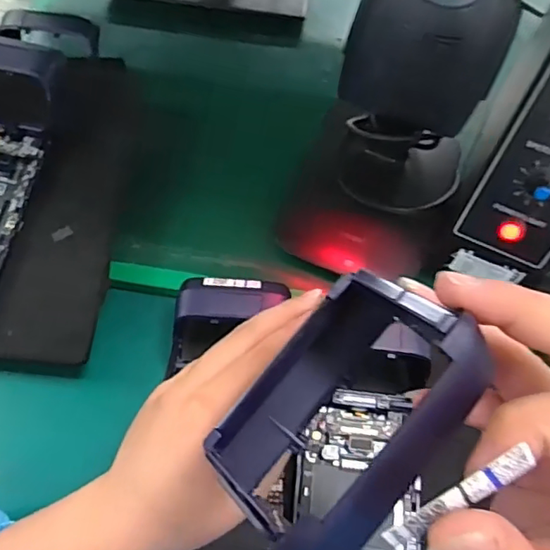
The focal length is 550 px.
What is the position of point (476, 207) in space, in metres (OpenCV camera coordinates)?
(0.131, -0.043, 0.381)

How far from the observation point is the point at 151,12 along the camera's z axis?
595mm

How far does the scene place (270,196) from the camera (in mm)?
474

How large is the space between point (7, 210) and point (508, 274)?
36.1cm

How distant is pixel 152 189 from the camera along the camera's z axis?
1.491ft

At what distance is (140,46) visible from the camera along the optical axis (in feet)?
1.806

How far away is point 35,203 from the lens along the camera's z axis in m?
0.398

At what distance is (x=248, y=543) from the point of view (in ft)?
1.103

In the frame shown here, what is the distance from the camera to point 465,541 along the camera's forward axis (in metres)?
0.119

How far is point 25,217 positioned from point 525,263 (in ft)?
1.158

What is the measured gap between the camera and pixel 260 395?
0.190 m

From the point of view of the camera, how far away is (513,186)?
1.198 ft

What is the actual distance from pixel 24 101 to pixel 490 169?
14.96 inches

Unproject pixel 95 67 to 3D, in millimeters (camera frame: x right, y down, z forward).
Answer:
(-159, -180, 483)

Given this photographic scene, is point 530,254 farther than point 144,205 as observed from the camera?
No

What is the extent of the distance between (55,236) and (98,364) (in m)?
0.107

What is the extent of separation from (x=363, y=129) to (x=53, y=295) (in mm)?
264

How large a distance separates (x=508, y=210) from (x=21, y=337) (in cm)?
33.9

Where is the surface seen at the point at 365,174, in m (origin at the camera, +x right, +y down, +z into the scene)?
(0.072, -0.081, 0.464)
